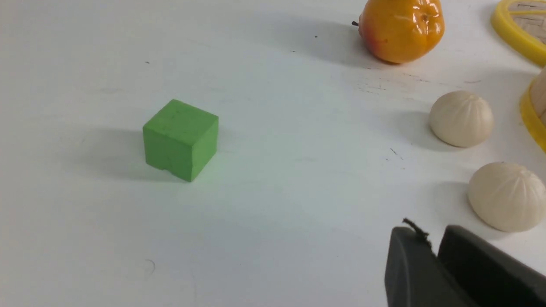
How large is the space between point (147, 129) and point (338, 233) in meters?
0.133

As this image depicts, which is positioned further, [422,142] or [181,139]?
[422,142]

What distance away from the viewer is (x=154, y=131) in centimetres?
23.4

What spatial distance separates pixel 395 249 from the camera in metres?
0.109

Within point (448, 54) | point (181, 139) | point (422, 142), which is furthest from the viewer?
point (448, 54)

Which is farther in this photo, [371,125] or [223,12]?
[223,12]

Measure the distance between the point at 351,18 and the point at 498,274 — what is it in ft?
1.432

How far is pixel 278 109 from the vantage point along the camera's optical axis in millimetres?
328

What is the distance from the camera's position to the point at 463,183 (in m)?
0.301

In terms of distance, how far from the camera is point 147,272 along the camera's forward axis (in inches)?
8.16

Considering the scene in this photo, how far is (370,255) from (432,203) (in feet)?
0.242

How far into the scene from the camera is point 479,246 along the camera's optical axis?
0.335 ft

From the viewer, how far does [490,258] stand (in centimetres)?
9.6

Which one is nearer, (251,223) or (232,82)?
(251,223)

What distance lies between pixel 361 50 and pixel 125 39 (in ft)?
0.786

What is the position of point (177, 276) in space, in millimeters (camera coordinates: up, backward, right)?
(-65, -208, -51)

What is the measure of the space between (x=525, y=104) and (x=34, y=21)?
1.553ft

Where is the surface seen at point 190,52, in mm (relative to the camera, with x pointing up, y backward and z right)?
(94, -366, -76)

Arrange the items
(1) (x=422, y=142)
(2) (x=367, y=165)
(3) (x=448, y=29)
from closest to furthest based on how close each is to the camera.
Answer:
1. (2) (x=367, y=165)
2. (1) (x=422, y=142)
3. (3) (x=448, y=29)

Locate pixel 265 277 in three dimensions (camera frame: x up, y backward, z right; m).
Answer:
(-0.068, -0.216, -0.004)

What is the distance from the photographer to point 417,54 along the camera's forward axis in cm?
39.2

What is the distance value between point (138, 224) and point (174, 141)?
5.2 centimetres

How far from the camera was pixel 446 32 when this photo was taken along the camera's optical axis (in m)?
0.502
